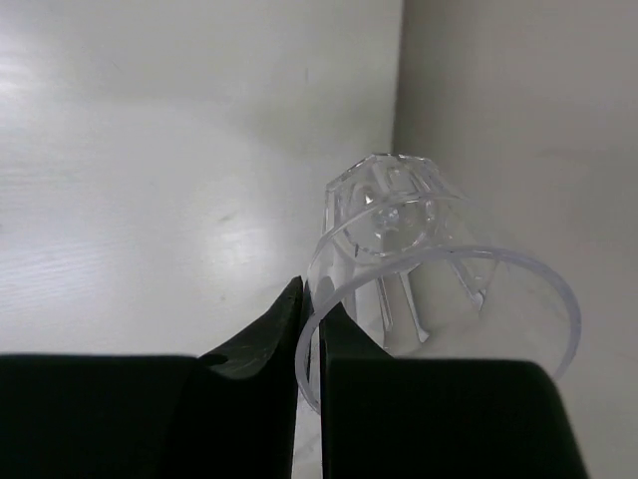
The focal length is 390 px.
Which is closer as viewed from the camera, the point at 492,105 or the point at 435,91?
the point at 492,105

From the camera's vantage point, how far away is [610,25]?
0.16 metres

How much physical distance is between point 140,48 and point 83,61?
26mm

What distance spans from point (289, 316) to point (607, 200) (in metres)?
0.15

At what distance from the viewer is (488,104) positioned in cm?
21.9

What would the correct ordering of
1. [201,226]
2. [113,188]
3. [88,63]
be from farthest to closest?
[201,226]
[113,188]
[88,63]

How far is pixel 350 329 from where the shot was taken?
94 millimetres

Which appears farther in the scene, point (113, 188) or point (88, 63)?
point (113, 188)

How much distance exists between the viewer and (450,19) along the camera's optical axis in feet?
0.76

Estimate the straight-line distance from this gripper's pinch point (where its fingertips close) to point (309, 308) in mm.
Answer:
38

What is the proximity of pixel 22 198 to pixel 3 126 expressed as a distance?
36 mm

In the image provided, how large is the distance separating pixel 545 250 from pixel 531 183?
0.04 m

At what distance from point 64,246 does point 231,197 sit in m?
0.10

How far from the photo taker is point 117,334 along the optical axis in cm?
24.8

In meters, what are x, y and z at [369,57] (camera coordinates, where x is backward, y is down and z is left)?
(-0.224, -0.103, -0.024)

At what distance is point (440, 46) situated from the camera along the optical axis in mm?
237

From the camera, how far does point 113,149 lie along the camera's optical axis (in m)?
0.20

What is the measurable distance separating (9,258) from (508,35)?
29.0 cm

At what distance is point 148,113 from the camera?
19.9cm

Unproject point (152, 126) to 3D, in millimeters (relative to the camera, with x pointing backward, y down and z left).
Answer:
(-203, -57, 92)

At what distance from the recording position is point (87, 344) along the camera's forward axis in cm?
24.4

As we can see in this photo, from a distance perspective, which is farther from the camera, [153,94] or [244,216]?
[244,216]

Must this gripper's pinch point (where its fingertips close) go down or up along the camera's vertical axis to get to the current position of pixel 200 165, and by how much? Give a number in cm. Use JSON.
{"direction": "up", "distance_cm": 5.9}

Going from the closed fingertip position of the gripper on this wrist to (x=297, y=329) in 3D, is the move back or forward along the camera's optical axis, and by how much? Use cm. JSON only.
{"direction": "back", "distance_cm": 5.0}

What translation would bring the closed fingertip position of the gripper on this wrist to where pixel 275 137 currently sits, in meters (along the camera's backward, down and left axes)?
(-0.078, -0.077, 0.024)

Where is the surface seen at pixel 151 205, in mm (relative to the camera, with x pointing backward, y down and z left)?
(-220, -18, 100)

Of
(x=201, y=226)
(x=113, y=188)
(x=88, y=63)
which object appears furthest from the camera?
(x=201, y=226)
